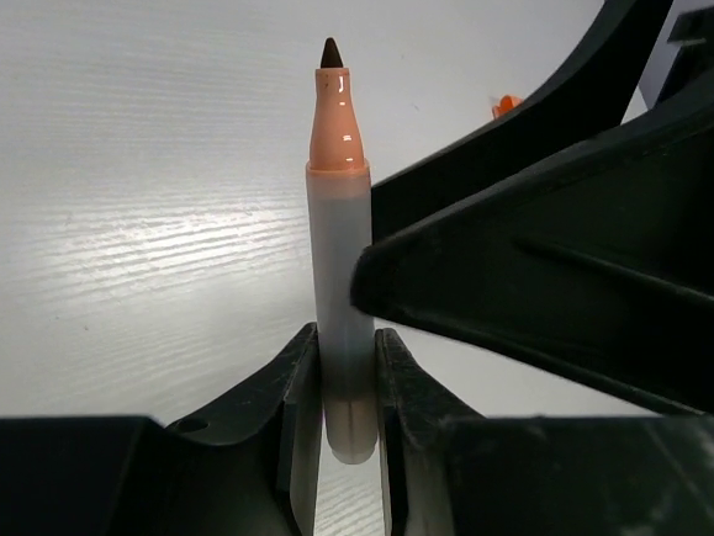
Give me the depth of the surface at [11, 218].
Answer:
20.3 cm
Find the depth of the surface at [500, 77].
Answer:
43.8 cm
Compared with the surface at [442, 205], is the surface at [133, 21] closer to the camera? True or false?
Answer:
false
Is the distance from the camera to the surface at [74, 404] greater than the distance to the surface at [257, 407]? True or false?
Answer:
true
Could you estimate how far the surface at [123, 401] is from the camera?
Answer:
20.5 cm
